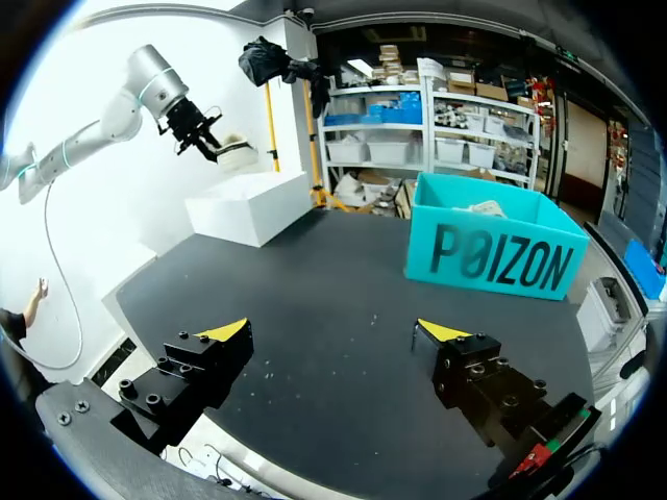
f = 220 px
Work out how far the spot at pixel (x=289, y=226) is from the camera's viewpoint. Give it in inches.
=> 27.3 inches
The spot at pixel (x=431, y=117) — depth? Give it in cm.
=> 169.8 centimetres
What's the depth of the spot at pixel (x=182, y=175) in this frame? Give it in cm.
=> 131.1 centimetres
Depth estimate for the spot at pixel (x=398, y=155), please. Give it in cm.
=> 204.5 centimetres
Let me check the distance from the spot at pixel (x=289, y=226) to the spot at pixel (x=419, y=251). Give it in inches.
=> 17.2 inches
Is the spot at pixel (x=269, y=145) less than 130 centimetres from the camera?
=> No
